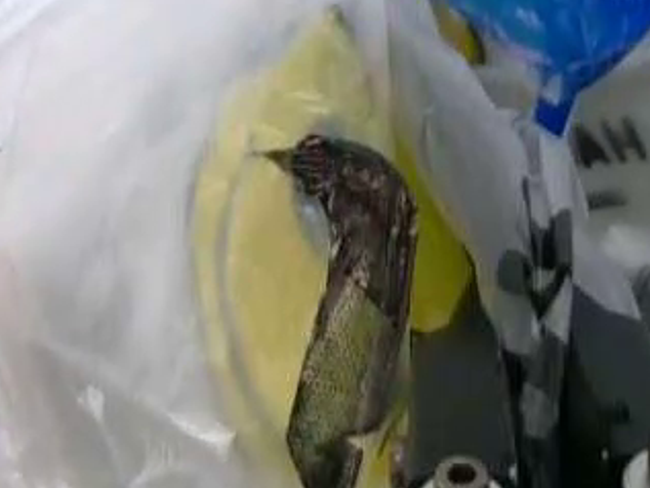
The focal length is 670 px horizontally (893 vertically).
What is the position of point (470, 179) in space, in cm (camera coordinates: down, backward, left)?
(-0.8, -11.5, -2.5)

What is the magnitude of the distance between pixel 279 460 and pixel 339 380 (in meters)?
0.02

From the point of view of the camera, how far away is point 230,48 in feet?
0.47

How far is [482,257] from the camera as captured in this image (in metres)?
0.11

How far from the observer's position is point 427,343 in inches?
4.36

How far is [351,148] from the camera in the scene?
0.402 ft

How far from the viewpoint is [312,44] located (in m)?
0.13

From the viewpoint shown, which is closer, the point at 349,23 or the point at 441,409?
the point at 441,409

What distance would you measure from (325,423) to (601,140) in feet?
0.69

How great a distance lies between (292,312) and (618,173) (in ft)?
0.70

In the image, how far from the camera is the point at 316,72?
0.13 m

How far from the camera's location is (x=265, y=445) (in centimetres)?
12.7

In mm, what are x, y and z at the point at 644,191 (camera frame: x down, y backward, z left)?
(-18, -282, -142)

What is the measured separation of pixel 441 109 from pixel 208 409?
63mm

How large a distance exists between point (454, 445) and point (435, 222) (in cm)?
3.9

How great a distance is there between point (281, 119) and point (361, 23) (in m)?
0.02

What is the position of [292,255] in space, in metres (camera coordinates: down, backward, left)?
(0.002, -0.125, 0.006)

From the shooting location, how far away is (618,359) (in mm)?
97

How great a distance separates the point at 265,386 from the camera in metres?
0.13
